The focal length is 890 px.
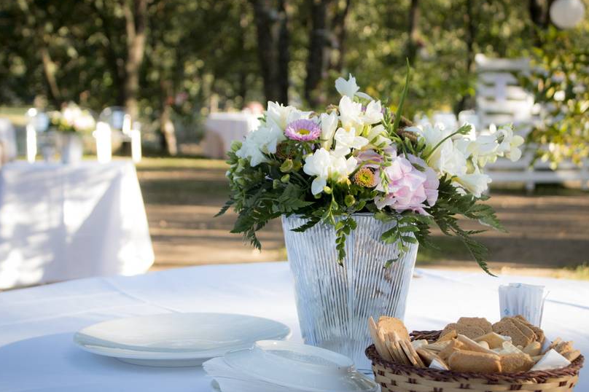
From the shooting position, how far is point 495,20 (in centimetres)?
2382

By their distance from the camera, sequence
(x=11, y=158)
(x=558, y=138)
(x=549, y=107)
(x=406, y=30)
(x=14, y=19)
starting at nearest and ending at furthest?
(x=558, y=138), (x=549, y=107), (x=11, y=158), (x=14, y=19), (x=406, y=30)

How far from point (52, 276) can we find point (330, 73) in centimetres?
487

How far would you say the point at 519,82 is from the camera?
6.42 metres

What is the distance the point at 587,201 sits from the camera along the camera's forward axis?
12.9 m

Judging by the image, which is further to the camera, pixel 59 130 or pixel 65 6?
pixel 65 6

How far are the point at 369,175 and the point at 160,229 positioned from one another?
8.38m

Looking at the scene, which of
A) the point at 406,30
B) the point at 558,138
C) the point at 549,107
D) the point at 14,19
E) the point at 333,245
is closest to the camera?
the point at 333,245

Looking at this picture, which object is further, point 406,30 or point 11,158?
point 406,30

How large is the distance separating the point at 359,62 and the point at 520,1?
5012mm

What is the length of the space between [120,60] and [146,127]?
15.2ft

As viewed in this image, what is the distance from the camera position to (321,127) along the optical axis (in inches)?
55.7

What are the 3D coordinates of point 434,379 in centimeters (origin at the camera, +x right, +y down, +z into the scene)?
(17, 22, 108)

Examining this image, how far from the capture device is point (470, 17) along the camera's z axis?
24468 mm

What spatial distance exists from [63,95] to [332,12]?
36.0ft

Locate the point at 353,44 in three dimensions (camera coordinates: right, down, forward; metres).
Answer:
(1.97, -5.04, 29.36)

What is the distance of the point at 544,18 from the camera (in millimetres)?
13847

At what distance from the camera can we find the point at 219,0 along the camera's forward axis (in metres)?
28.4

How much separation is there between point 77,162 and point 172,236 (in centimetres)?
274

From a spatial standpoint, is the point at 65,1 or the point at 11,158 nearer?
the point at 11,158

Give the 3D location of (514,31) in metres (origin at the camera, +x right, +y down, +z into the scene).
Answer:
(6.91, -5.17, 27.73)

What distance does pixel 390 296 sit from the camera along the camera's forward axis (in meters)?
1.44

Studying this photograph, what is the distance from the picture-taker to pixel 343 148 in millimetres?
1366
